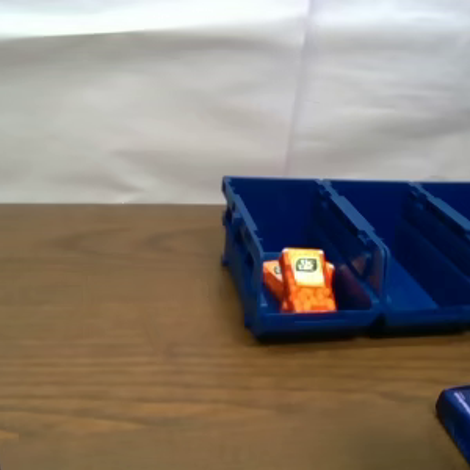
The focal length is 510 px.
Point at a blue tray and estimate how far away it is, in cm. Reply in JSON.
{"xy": [420, 243], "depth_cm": 49.4}
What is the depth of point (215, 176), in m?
0.61
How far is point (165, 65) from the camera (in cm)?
53.5
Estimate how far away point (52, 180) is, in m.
0.58
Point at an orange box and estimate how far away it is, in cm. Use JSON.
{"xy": [301, 260], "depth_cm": 41.7}
